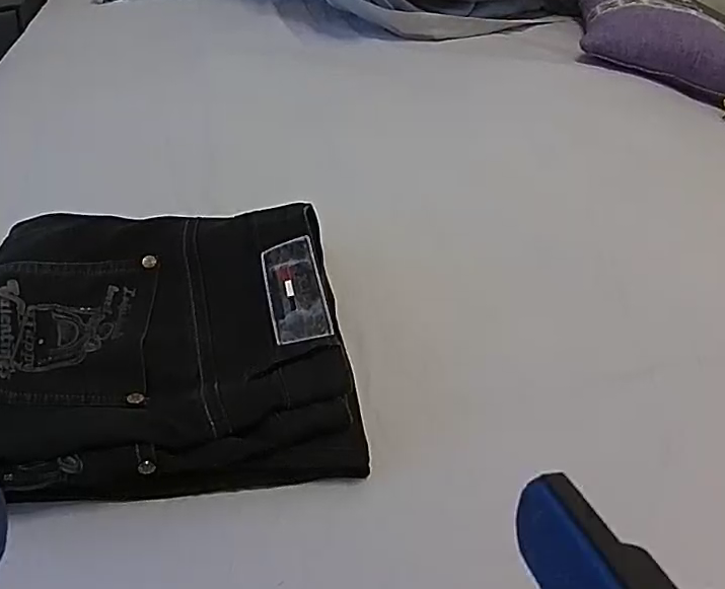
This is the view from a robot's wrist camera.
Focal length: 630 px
<question>Looking at this photo, what's the depth of the spot at pixel [584, 385]?</question>
<answer>44.3 cm.</answer>
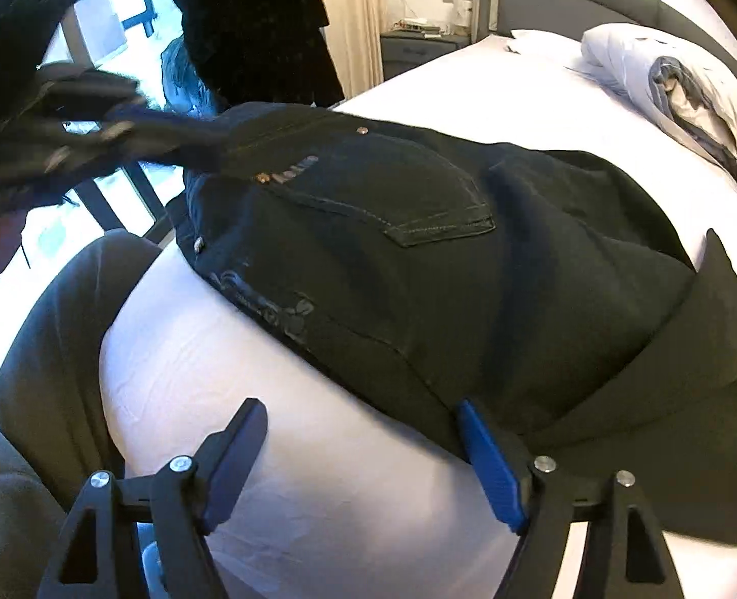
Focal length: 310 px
<question>Looking at this photo, what's the depth of the spot at pixel [503, 370]?</question>
<answer>11.4 cm.</answer>
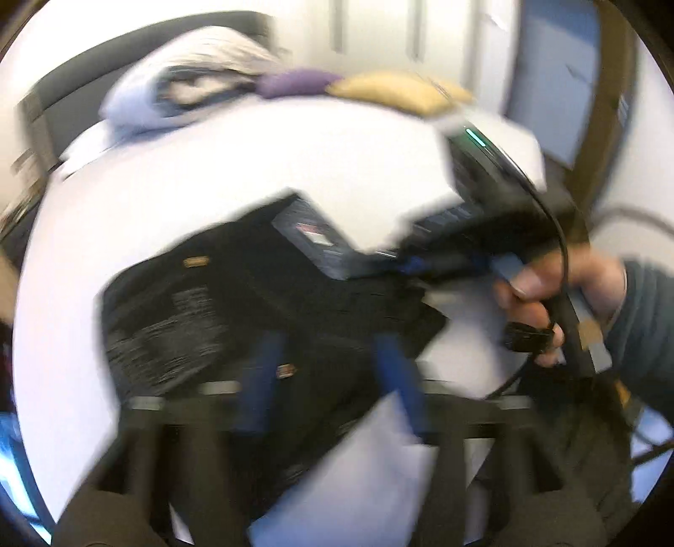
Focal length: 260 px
<question>Looking at this photo, what's the depth of the spot at pixel [346, 452]?</question>
<answer>13.1 cm.</answer>
